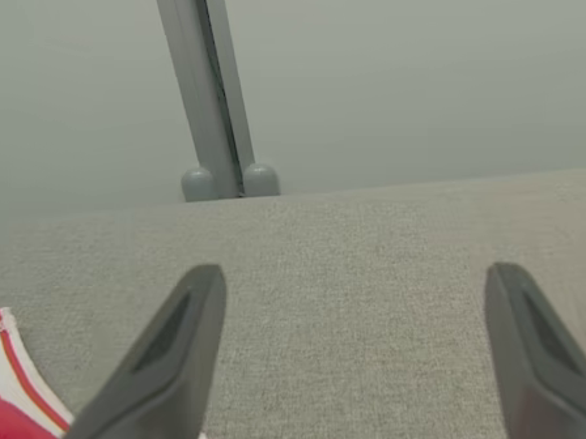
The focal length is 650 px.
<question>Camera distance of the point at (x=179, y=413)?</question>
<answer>~8.0cm</answer>
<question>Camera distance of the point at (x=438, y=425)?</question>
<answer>~23.4cm</answer>
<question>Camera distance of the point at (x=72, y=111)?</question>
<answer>~74.6cm</answer>
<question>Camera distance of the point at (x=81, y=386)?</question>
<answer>~27.8cm</answer>
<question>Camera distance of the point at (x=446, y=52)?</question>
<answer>~66.8cm</answer>
